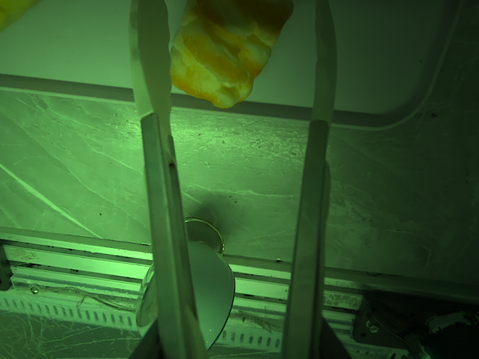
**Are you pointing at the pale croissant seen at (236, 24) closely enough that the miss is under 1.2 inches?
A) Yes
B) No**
B

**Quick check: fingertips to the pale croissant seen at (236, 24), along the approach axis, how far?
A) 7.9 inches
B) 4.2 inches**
B

